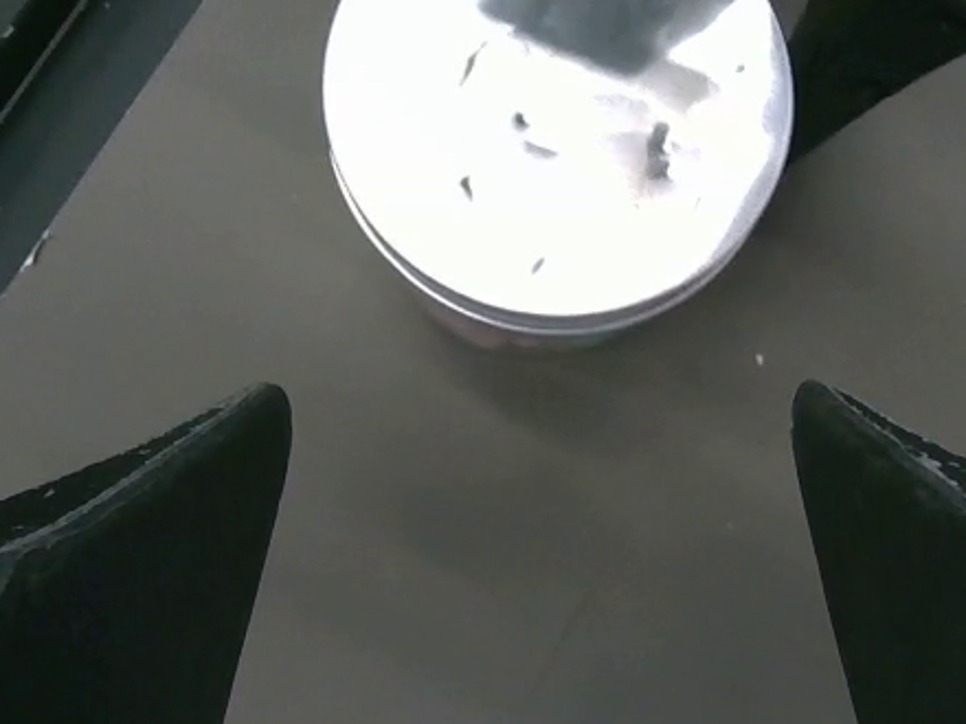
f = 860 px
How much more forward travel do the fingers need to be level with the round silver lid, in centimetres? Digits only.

4.8

